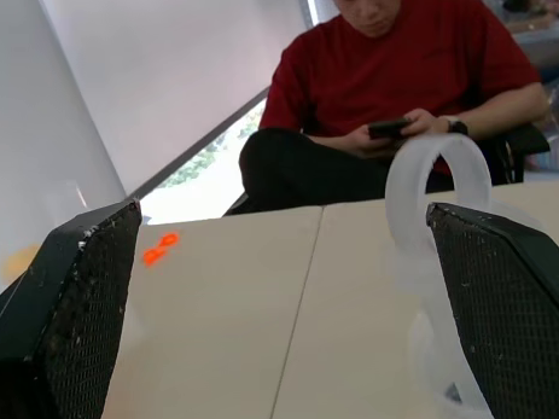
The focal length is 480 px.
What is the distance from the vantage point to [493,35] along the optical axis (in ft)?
3.351

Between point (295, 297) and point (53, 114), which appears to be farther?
point (53, 114)

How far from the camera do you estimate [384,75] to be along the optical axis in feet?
3.458

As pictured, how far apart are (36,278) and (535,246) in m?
0.074

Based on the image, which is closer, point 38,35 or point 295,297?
point 295,297

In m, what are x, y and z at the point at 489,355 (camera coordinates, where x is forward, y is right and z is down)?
(0.084, 0.035, 0.025)

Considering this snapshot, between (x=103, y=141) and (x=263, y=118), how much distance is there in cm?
39.7

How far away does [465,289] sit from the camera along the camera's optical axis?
0.091m

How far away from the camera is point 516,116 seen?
1.012 m

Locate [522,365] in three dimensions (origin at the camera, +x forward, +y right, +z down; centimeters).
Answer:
(7.5, 3.6, 2.3)

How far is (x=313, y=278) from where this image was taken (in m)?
0.515

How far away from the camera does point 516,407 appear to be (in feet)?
0.253

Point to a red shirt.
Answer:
(399,71)

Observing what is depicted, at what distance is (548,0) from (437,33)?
61.6 centimetres

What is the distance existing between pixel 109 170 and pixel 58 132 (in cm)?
13.7

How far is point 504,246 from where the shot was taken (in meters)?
0.078

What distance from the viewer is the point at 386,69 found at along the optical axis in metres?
1.051

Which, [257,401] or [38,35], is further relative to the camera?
[38,35]
